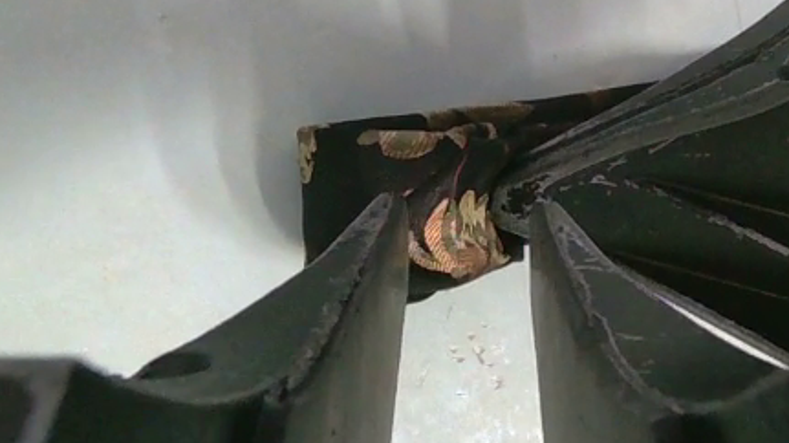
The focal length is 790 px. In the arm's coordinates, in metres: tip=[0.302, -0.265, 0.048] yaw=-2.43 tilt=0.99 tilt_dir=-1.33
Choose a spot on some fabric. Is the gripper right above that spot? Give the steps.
Fabric: at (432, 156)
Spot straight below the gripper: (383, 197)
Offset right in the image ~ 0.012 m
Offset up in the image ~ 0.008 m
Image right, in the arm's axes = (cos(yaw), sin(yaw)) = (cos(-2.43), sin(-2.43)) = (-0.757, -0.653)
Image up, in the arm's axes = (-sin(yaw), cos(yaw)) = (0.653, -0.757)
Move = offset right * image right + offset up * image up = 0.012 * (-0.757, -0.653) + 0.008 * (0.653, -0.757) = (-0.004, -0.014) m
New position = tip + move = (0.302, -0.265) + (-0.004, -0.014) = (0.298, -0.279) m
Distance to move = sqrt((-0.004)**2 + (-0.014)**2) = 0.015 m
Lined up (within 0.02 m)? 0.015 < 0.02, so yes
